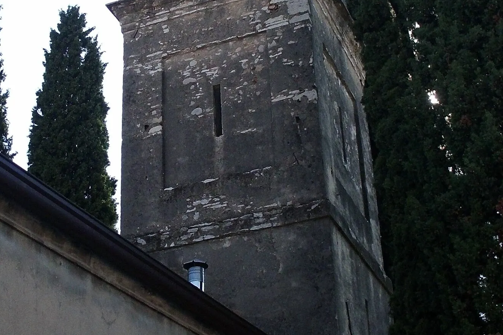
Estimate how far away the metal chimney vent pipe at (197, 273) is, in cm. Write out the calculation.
Opposite edges: (202, 260), (202, 291)
Physical size ≈ 34.0 cm
Size in pixels = 291 - 260 = 31 px
Focal length ≈ 970 px
Distance from the camera = focal length × physical size / size in pixels = 970 × 34.0 / 31 = 1063.9 cm
